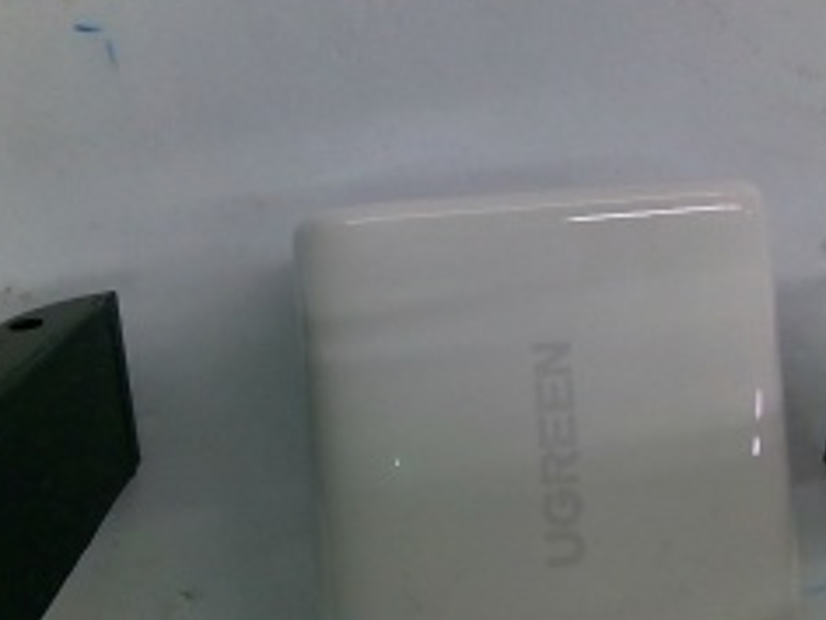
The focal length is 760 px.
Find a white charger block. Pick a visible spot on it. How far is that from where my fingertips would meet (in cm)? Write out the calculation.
Where the fingertips would meet: at (478, 365), depth ≈ 11.4 cm
White charger block: at (558, 569), depth ≈ 6.9 cm
Forward = object depth − fingertip depth = 6.9 − 11.4 = -4.5 cm
Right of the fingertips ≈ 0.4 cm
Down from the fingertips ≈ 1.6 cm
Distance = √(forward² + right² + down²) = √((-4.5)² + 0.4² + 1.6²) = 4.8 cm
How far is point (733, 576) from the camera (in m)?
0.069
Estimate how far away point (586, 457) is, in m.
0.070
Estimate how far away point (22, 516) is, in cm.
6.6
